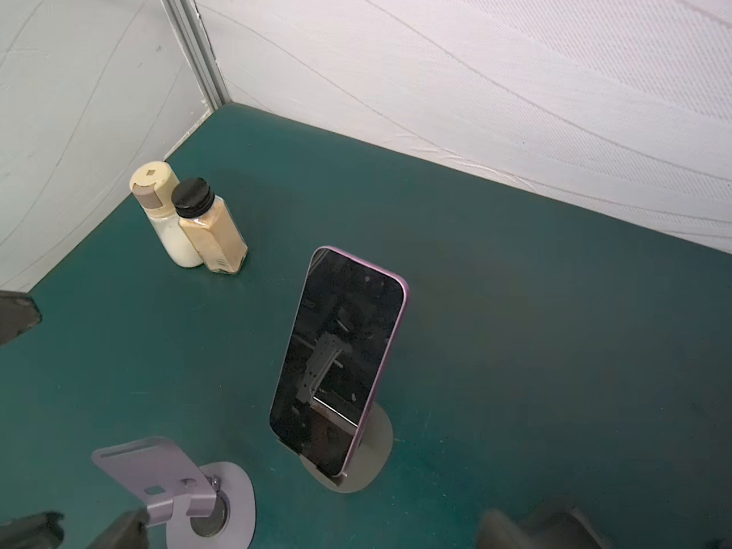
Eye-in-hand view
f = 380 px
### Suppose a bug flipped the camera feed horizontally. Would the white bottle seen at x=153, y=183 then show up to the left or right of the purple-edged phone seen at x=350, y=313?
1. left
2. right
2

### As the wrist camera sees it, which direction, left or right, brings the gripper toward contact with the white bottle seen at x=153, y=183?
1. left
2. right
1

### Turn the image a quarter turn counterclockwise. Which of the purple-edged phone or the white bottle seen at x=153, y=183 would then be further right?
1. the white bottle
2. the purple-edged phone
2

